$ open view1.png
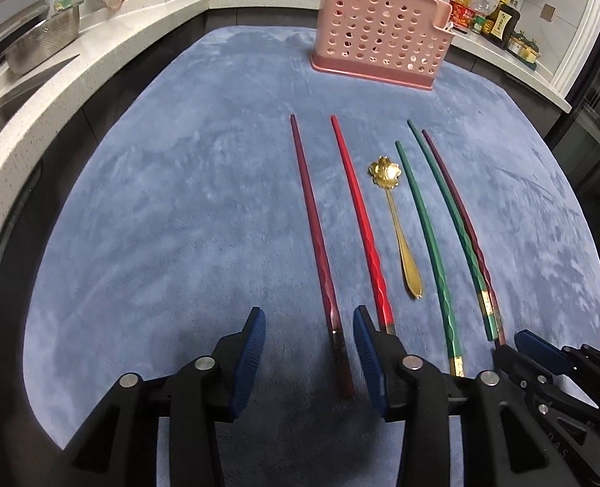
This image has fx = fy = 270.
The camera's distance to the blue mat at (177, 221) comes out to 17.9 centimeters.
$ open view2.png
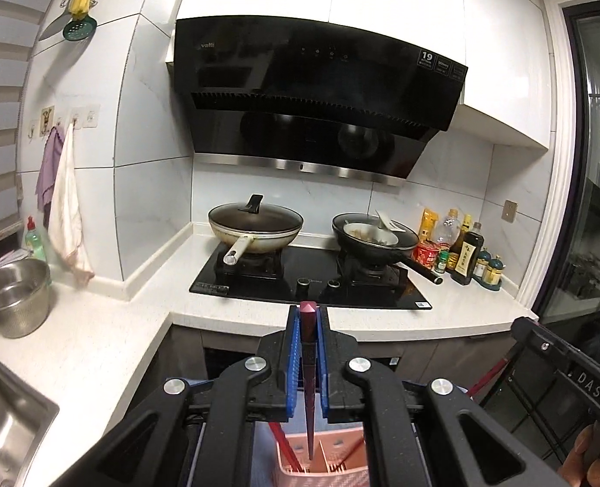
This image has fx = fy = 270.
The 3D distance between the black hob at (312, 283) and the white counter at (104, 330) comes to 63.6 centimeters.
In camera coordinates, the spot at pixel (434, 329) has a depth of 67.8 centimeters.
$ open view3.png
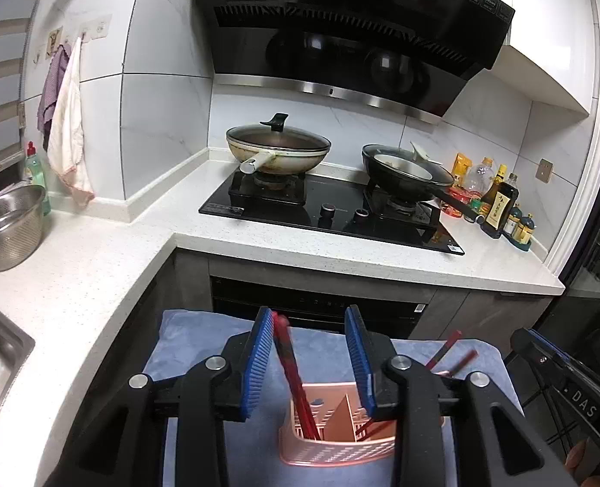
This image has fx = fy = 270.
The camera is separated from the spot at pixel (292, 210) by 73.3 centimeters.
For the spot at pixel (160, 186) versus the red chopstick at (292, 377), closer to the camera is the red chopstick at (292, 377).
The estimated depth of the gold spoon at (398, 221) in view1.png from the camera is 19.4 centimeters.
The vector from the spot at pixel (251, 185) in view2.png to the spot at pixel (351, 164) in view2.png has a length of 42.7 centimeters.
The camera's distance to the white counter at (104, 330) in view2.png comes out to 48.3 centimeters.
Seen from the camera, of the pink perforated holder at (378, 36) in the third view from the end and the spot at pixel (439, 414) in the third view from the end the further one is the pink perforated holder at (378, 36) in the third view from the end.
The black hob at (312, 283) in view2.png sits 85.9 centimeters from the camera.
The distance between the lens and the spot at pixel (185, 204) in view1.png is 18.6 centimeters.
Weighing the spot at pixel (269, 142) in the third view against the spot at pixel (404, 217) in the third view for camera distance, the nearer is the spot at pixel (269, 142) in the third view.
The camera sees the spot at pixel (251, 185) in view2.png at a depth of 110.8 centimeters.
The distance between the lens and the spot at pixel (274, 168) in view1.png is 20.9 centimeters.
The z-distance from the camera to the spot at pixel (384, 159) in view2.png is 97.4 centimeters.
